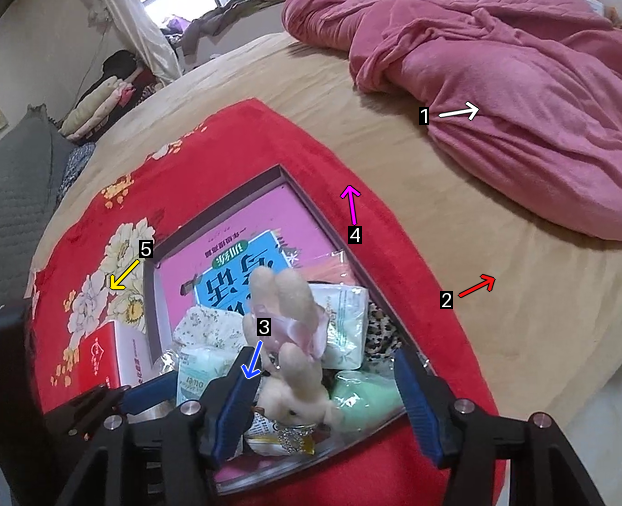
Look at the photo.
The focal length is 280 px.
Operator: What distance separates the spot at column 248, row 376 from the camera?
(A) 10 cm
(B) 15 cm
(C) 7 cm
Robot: (A)
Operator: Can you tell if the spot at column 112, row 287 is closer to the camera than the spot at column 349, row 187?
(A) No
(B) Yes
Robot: (A)
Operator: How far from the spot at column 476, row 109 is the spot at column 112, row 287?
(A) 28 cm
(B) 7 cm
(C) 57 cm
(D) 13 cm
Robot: (C)
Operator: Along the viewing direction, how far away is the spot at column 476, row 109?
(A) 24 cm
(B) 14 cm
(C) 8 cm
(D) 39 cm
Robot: (A)
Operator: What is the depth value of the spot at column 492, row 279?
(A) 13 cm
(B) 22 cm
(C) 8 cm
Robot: (B)
